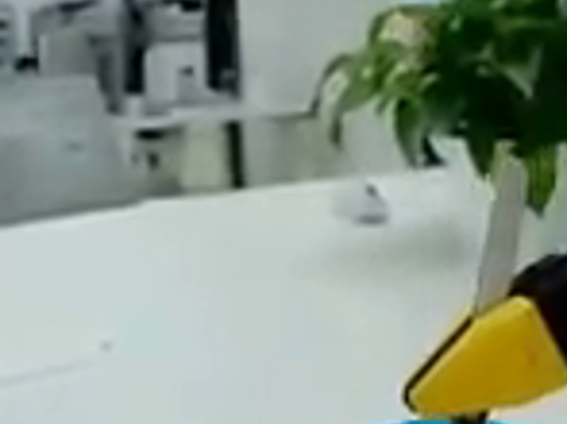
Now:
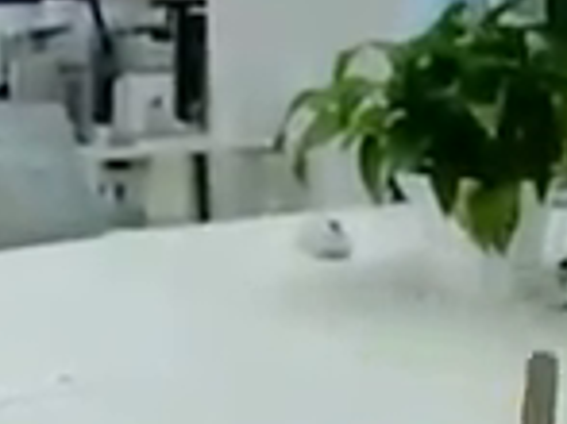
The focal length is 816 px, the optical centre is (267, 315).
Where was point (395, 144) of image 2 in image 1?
[429, 107]
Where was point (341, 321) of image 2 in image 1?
[379, 286]
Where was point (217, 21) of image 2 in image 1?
out of view
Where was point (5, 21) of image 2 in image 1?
out of view
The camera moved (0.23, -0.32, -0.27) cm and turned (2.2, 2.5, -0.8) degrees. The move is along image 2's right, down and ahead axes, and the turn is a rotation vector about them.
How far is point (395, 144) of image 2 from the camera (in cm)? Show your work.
Match in image 1: (429, 107)
Lens distortion: too large to triangulate
Estimated depth: about 79.6 cm
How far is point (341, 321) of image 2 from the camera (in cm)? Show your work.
Match in image 1: (379, 286)
Lens distortion: small
Corrected for the turn = (379, 286) rotated by (-2.2, -2.5, 0.8) degrees = (343, 319)
Shift in x = 343 - 341 = 2 px, too small to triangulate
Estimated depth: about 78.6 cm
